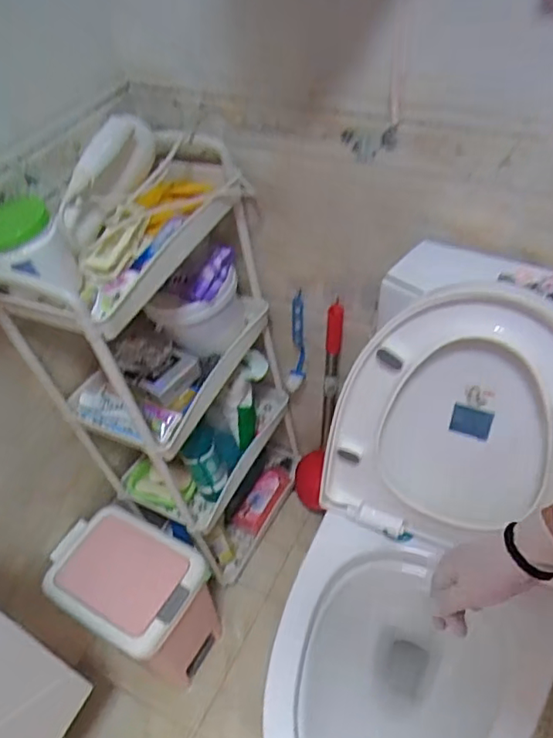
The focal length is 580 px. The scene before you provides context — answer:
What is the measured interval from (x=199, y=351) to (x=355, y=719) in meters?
0.67

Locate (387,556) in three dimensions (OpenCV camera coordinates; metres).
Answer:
(0.183, 0.309, 0.950)

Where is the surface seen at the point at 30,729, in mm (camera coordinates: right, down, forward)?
(-342, 501, 801)

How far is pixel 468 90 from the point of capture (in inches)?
25.42

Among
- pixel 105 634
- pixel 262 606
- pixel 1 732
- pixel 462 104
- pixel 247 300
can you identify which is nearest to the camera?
pixel 462 104

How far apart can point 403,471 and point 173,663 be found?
67.9cm

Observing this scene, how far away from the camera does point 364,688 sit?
0.98 meters

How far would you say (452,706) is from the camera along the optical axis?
0.95 metres

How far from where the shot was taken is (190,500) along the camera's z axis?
3.827 ft

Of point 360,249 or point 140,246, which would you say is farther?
point 360,249

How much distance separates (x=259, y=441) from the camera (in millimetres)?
1219

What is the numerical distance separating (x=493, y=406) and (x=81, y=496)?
0.73m

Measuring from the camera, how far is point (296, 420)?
1328 mm

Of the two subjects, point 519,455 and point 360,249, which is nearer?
point 519,455

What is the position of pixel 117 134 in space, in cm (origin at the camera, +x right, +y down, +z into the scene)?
(-20.8, -30.6, 76.4)

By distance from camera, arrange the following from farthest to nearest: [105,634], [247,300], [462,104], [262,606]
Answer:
[262,606], [247,300], [105,634], [462,104]

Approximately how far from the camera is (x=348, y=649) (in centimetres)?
102.3

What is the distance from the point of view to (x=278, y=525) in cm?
141.9

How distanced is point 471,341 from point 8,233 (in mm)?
555

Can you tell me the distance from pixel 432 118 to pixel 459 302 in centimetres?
23.3

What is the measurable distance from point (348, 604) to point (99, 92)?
0.96 m

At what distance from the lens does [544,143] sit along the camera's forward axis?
0.68 metres

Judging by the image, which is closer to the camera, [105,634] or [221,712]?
[105,634]
